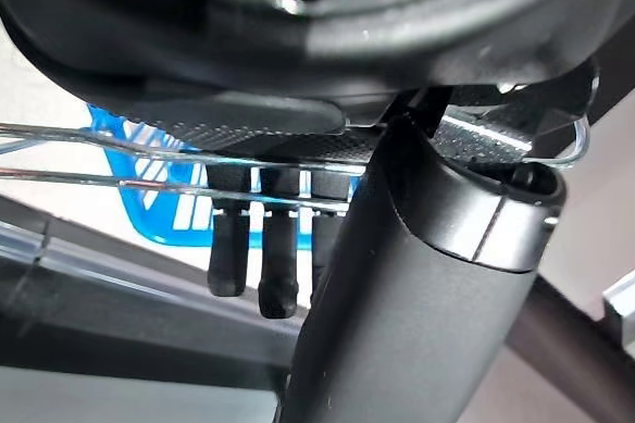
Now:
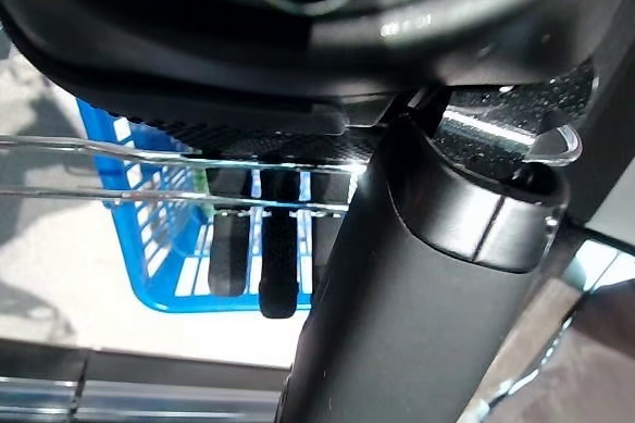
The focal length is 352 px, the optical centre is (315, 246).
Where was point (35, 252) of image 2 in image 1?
[27, 113]
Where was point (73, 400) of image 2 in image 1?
[38, 250]
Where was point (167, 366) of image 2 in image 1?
[122, 246]
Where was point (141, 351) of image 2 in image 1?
[101, 227]
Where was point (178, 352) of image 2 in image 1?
[134, 236]
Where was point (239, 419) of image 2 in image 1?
[177, 301]
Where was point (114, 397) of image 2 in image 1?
[75, 257]
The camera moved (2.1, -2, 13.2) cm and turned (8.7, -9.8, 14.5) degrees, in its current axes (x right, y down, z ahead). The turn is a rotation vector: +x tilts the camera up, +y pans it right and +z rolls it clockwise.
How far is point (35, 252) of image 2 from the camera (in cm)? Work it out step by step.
Match in image 1: (27, 113)
Lens distortion: small
Corrected for the turn = (27, 113) rotated by (-8.7, 9.8, -14.5) degrees = (108, 240)
Parallax in x = 108 - 35 = 73 px
Pixels from centre = 108 - 315 = -207 px
Depth = (focal length * move right - pixels from centre * move ahead) / parallax = (352 * 2.1 - (-207) * 13.2) / 73 = (739.2 - (-2732.4)) / 73 = 3471.6 / 73 = 47.6 cm
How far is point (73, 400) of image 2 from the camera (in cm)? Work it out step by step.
Match in image 1: (38, 250)
Lens distortion: small
Corrected for the turn = (38, 250) rotated by (-8.7, 9.8, -14.5) degrees = (134, 357)
Parallax in x = 134 - 73 = 61 px
Pixels from centre = 134 - 315 = -181 px
Depth = (focal length * move right - pixels from centre * move ahead) / parallax = (352 * 2.1 - (-181) * 13.2) / 61 = (739.2 - (-2389.2)) / 61 = 3128.4 / 61 = 51.3 cm
